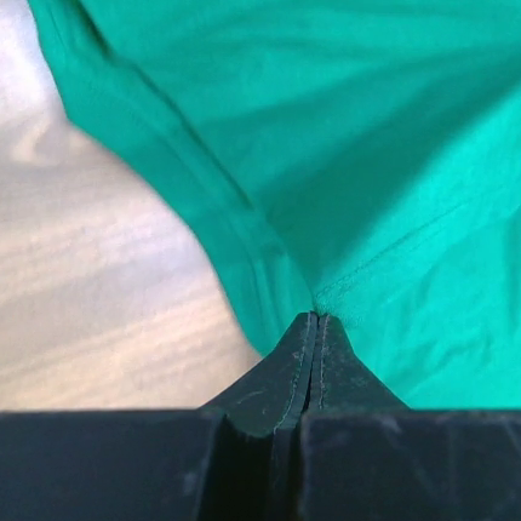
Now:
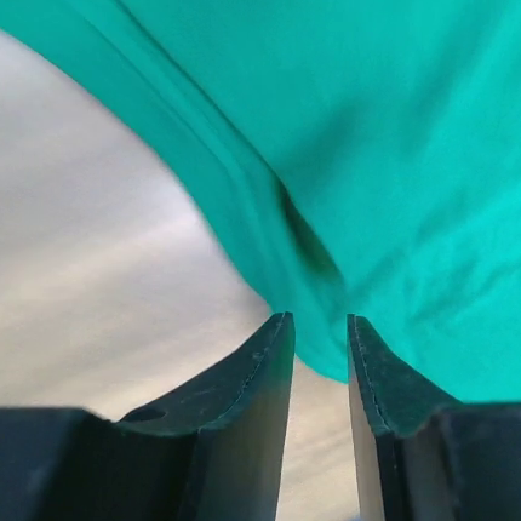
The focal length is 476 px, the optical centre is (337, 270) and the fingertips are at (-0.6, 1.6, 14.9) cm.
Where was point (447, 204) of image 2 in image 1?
[413, 290]
